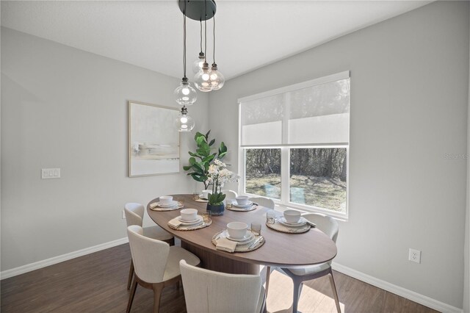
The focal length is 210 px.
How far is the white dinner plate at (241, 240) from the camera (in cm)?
136.5
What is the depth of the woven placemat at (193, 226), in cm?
160.7
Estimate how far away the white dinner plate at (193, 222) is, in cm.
167.4
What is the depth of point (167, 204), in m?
2.158
